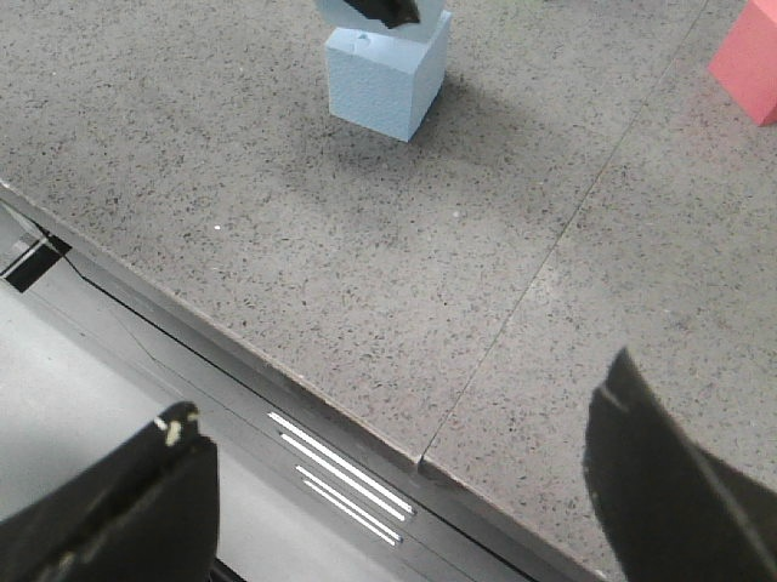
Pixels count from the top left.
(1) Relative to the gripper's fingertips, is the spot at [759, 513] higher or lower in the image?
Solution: Lower.
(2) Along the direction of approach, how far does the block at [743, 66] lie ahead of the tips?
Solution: ~343 mm.
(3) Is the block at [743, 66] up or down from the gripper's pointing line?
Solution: Up.
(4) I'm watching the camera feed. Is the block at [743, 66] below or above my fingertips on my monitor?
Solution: Above.
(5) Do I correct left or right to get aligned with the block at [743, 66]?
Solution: Right.
